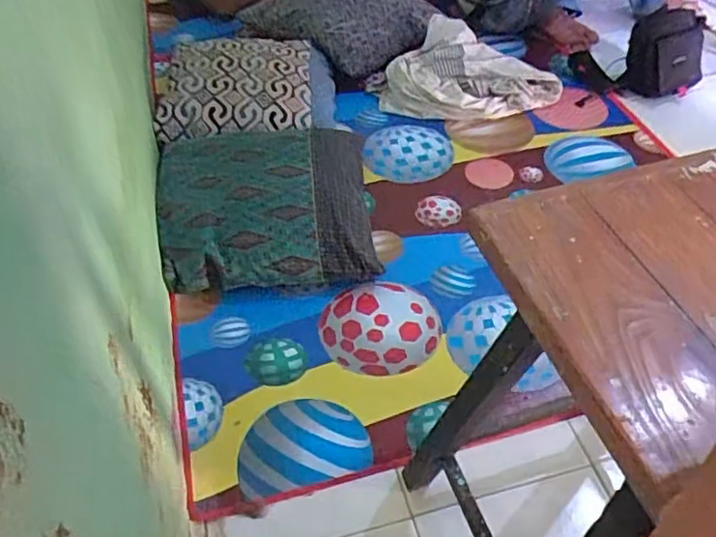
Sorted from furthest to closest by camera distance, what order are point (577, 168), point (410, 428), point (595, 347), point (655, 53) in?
point (655, 53), point (577, 168), point (410, 428), point (595, 347)

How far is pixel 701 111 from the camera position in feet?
5.387

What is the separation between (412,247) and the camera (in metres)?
1.260

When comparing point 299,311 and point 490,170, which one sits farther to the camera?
point 490,170

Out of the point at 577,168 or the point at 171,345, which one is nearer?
the point at 171,345

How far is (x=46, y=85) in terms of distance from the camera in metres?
1.106

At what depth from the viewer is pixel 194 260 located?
3.858 ft

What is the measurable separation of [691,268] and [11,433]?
0.519 metres

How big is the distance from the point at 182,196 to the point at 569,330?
3.116ft

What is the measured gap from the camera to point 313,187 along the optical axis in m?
1.230

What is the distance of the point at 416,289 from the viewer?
1199mm

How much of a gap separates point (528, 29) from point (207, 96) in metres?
0.933

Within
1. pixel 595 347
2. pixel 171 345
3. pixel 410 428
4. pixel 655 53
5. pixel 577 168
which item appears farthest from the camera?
pixel 655 53

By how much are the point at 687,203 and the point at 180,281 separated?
2.915ft

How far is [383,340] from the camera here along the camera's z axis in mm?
1126

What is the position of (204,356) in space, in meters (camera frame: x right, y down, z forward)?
(-0.274, 0.157, 1.099)

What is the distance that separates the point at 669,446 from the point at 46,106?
3.760ft

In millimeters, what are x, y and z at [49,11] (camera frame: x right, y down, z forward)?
(-496, -414, 993)

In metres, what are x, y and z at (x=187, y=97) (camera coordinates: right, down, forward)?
(-0.411, -0.414, 1.491)

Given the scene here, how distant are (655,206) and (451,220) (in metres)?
0.758

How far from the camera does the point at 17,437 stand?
0.380m

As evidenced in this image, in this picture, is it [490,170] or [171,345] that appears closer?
[171,345]

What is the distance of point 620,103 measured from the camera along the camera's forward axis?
158.5cm
